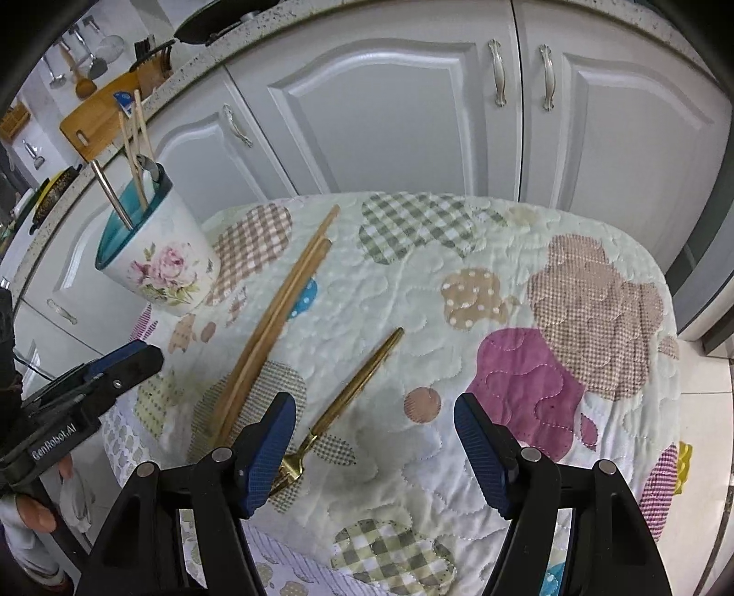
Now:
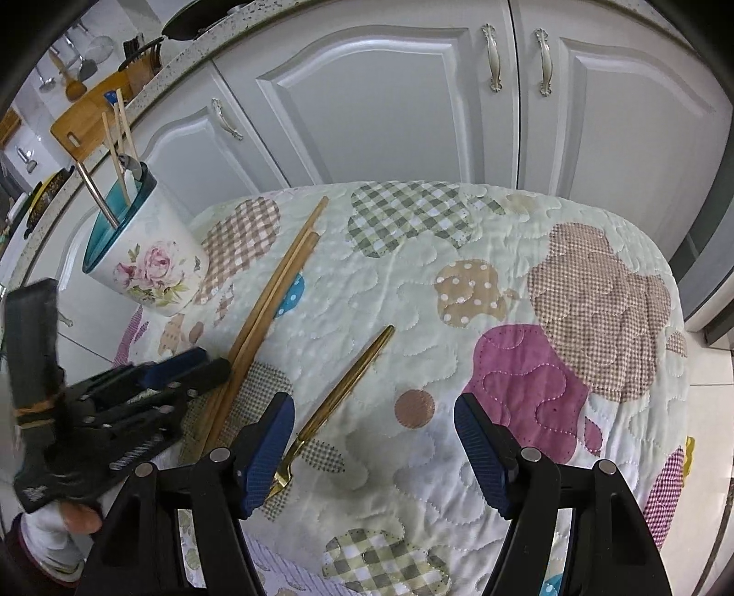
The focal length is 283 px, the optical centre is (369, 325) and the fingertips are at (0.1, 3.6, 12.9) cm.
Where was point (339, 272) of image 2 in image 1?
[350, 277]
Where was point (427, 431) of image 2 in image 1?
[434, 426]
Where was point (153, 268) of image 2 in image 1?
[168, 268]
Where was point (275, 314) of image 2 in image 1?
[288, 316]
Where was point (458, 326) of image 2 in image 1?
[463, 329]
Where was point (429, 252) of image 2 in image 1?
[436, 260]
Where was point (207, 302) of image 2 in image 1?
[219, 304]
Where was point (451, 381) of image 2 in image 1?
[456, 379]
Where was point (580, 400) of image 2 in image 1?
[576, 398]
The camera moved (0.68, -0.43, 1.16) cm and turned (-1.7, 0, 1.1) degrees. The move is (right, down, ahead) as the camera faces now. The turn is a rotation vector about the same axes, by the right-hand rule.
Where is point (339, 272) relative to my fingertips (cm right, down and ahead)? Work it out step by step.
Same point in image 1: (350, 277)
Lens distortion: small
With the camera's turn undone = (350, 277) rotated by (1.7, 0, -1.1) degrees = (349, 269)
Parallax in x = 349 − 339 = 10 px
Pixels from centre = 349 − 369 = -20 px
Depth = (focal length × move right − pixels from centre × move ahead) ÷ parallax = (283 × 0.68 − (-20) × 1.16) ÷ 10 = (192.44 − (-23.2)) ÷ 10 = 215.64 ÷ 10 = 21.6 cm
Right of the camera = (x − centre x) × depth ÷ focal length = (339 − 369) × 21.6 ÷ 283 = -2.3 cm
Down from the camera = (y − centre y) × depth ÷ focal length = (272 − 325) × 21.6 ÷ 283 = -4.0 cm
Offset = (right, down, depth) − fingertips = (-2.3, -4.0, 21.6) − (0.1, 3.6, 12.9) = (-2.4, -7.6, 8.7) cm
Between the fingers? no
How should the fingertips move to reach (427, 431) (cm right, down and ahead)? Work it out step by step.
Same point in image 1: (434, 426)
Lens distortion: small
With the camera's turn undone = (434, 426) rotated by (1.7, 0, -1.1) degrees = (435, 415)
Parallax in y = 415 − 431 = -16 px
Pixels from centre = 415 − 325 = 90 px
Depth = (focal length × move down − pixels from centre × move ahead) ÷ parallax = (283 × (-0.43) − 90 × 1.16) ÷ (-16) = (-121.69 − 104.4) ÷ (-16) = -226.09 ÷ (-16) = 14.1 cm
Right of the camera ≈ 3.1 cm
Down from the camera ≈ 5.6 cm
Offset = (right, down, depth) − fingertips = (3.1, 5.6, 14.1) − (0.1, 3.6, 12.9) = (3.0, 2.0, 1.2) cm
Between the fingers? no
